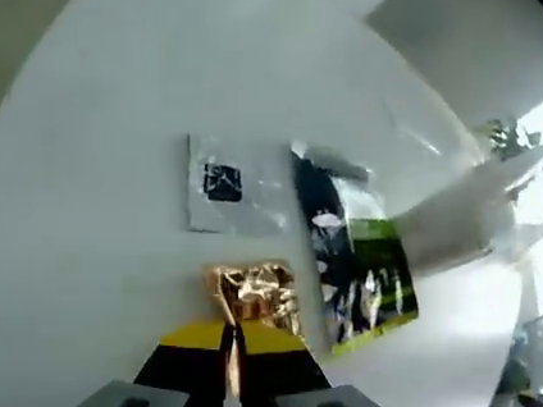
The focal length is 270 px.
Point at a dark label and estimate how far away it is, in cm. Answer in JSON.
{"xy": [229, 184], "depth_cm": 16.3}
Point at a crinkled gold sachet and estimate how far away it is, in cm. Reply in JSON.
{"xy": [255, 292], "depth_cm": 13.5}
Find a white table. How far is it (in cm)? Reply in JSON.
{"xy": [108, 120], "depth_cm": 14.3}
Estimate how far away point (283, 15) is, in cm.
34.9
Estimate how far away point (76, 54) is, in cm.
15.0
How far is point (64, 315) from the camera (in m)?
0.094
